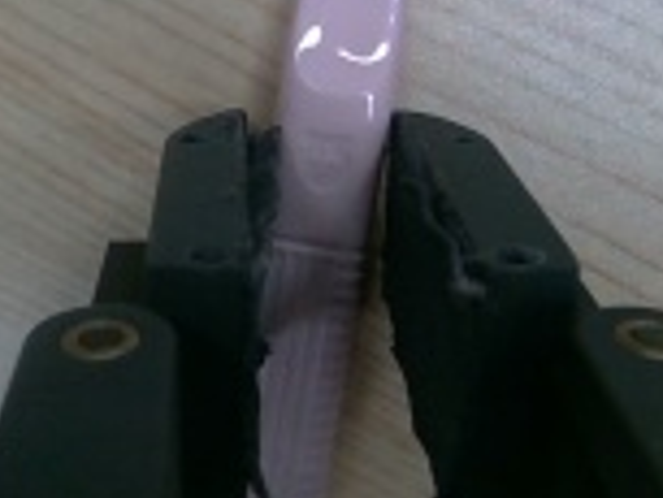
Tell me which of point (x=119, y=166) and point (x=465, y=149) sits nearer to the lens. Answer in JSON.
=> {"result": "point (x=465, y=149)"}
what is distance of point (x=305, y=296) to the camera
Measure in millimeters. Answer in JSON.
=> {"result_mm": 95}
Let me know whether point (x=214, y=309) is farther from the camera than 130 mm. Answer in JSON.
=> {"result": false}
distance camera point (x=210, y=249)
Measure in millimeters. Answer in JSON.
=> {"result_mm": 72}
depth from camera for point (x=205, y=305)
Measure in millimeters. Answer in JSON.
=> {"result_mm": 72}
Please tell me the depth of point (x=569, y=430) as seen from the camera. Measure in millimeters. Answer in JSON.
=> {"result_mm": 75}
